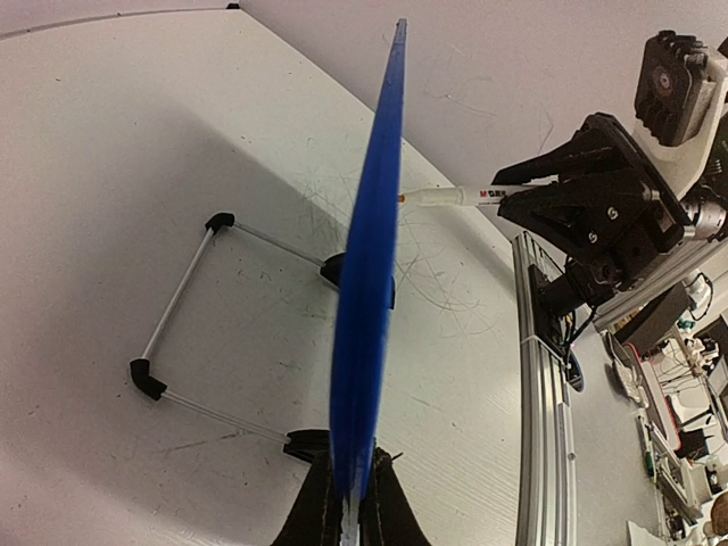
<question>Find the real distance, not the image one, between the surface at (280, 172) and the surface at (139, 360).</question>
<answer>About 0.25 m</answer>
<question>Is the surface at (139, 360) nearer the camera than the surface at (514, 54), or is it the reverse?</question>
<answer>The surface at (139, 360)</answer>
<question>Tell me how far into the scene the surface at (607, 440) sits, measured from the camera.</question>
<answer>About 0.50 m</answer>
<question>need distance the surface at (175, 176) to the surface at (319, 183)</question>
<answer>About 0.17 m</answer>
